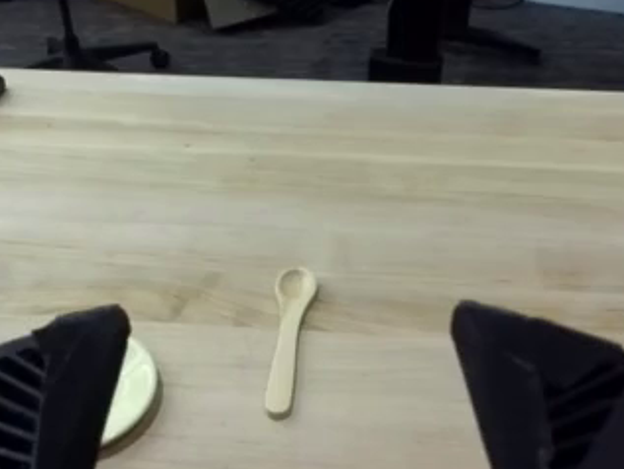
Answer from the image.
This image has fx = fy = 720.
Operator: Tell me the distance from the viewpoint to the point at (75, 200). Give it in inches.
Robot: 19.4 inches
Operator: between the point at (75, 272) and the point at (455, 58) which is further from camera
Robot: the point at (455, 58)
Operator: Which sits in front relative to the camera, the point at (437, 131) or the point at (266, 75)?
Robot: the point at (437, 131)
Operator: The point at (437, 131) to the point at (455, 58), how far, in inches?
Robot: 81.9 inches
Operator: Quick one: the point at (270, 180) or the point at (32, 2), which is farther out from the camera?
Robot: the point at (32, 2)
